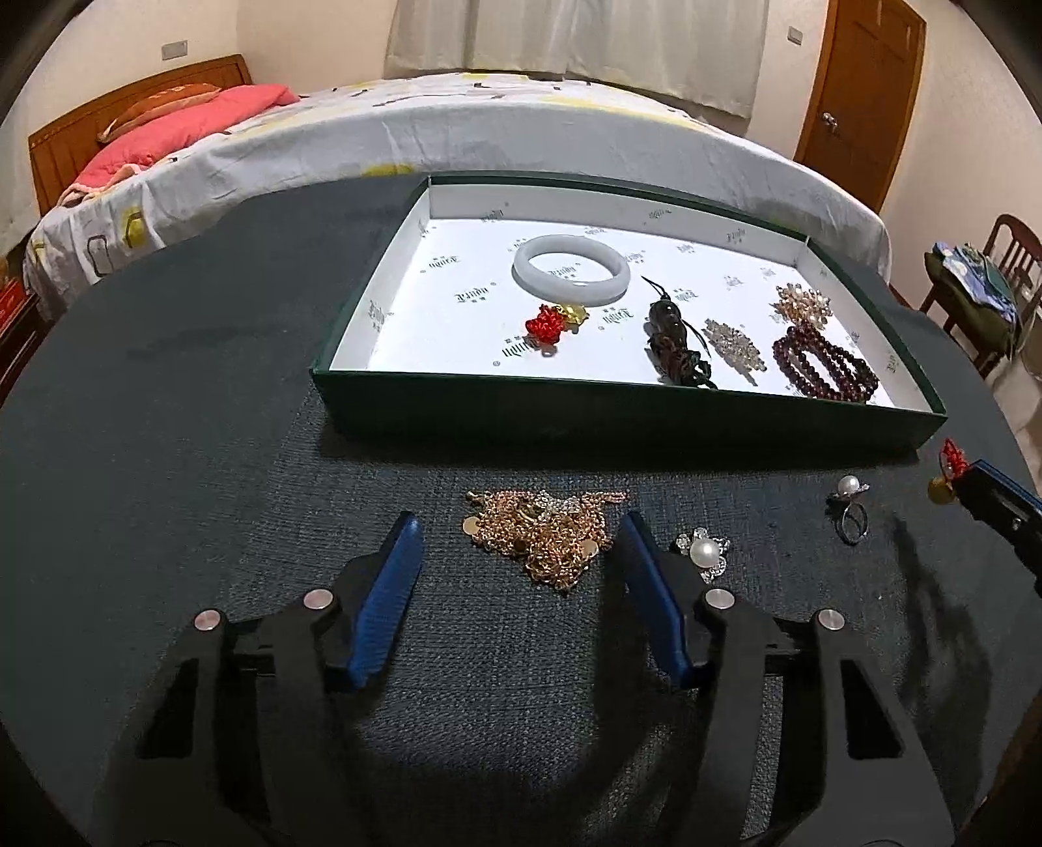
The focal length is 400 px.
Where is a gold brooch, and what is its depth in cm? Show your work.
Position in the image: (555, 536)
Edge pixels: (471, 540), (610, 542)
Span in pixels = √((610 − 471)² + (542 − 540)²) = 139 px
Actual span ≈ 4.5 cm
Distance = focal length × actual span ÷ span in pixels = 400 × 4.5 ÷ 139 = 12.9 cm
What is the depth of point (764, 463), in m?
0.150
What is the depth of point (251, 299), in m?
0.202
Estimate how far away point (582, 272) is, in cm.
22.9
